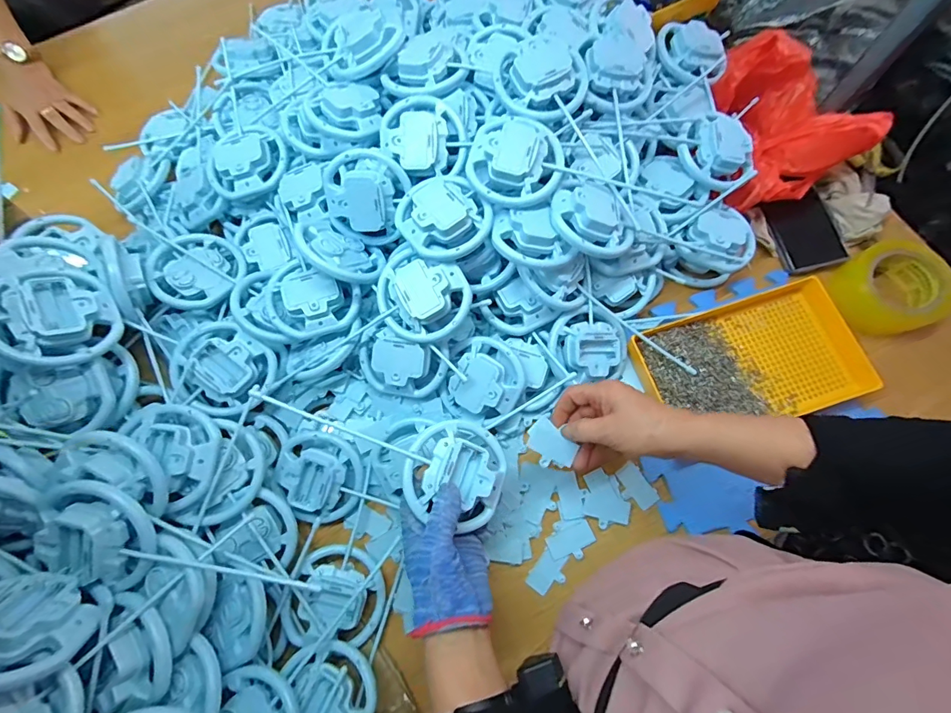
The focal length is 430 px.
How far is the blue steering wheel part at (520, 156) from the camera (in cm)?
44.5
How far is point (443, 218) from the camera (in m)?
0.437
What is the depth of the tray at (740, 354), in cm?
50.4
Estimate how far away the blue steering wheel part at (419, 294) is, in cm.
45.8
